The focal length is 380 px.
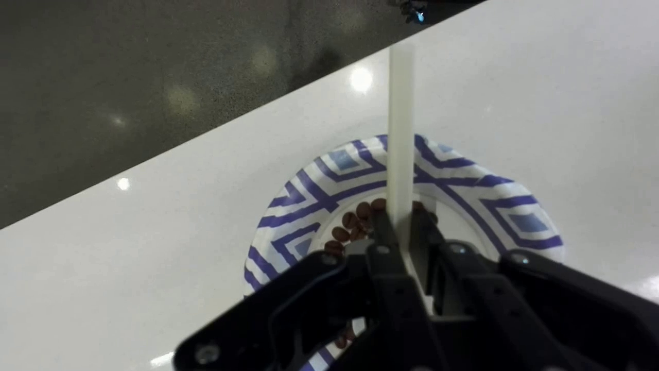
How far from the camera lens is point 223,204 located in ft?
0.756

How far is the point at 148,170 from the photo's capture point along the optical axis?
244 mm

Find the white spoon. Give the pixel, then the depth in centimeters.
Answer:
[401, 129], 15.0 centimeters

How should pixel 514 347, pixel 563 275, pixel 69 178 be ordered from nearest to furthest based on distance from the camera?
1. pixel 514 347
2. pixel 563 275
3. pixel 69 178

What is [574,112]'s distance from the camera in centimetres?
19.0

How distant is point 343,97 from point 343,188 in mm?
59

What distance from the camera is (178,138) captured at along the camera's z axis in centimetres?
122.9

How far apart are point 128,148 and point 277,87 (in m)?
0.554

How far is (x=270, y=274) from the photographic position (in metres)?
0.187

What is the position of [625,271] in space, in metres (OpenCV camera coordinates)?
(0.139, 0.040, 0.180)

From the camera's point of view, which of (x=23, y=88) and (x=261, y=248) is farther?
(x=23, y=88)

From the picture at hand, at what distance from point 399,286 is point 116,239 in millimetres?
216

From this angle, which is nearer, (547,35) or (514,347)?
(514,347)

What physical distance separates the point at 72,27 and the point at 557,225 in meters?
1.691

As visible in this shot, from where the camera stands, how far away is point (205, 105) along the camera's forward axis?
1.218 metres

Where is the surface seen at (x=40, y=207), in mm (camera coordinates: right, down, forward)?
(-1028, 69, 1333)

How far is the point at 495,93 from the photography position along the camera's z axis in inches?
7.87

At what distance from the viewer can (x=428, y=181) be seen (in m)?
0.191
